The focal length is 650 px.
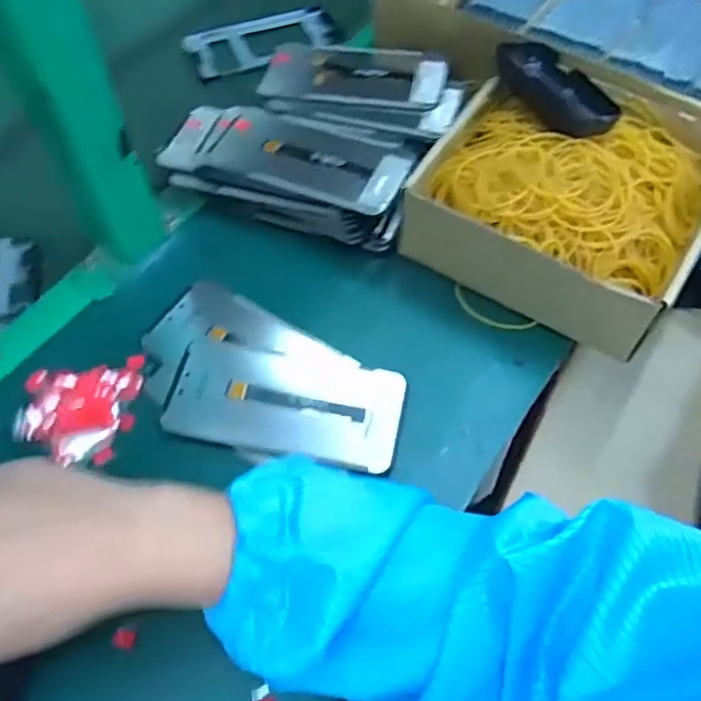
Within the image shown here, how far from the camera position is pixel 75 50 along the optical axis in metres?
0.365

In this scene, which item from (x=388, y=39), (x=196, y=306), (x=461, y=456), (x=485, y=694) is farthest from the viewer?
(x=388, y=39)

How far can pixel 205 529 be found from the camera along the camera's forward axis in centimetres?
31.2

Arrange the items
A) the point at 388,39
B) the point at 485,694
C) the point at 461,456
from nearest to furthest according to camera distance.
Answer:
the point at 485,694 → the point at 461,456 → the point at 388,39

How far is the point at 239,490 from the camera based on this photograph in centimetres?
31.4

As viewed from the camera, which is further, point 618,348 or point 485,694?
point 618,348

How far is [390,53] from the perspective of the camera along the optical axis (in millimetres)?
573

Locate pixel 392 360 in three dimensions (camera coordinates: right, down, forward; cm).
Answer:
(3.0, 0.7, 46.7)

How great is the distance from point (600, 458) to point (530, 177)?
0.214 meters

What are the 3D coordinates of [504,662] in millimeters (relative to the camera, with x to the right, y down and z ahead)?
(72, 145, 302)

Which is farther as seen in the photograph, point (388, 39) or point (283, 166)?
point (388, 39)

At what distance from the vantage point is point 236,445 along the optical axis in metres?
0.433

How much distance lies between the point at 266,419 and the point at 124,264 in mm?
177

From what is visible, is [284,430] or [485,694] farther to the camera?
[284,430]

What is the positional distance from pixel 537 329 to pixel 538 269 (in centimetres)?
6.0

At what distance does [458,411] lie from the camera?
1.467 feet

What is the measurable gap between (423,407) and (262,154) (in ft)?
0.786

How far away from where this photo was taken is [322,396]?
1.454 ft

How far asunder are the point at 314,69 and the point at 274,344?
0.264 metres

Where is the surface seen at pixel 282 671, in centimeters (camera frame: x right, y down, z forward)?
(-2.9, 13.8, 28.0)

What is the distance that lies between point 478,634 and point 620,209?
304 millimetres

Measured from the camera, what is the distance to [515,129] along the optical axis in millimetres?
484

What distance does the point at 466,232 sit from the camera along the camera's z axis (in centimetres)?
45.4
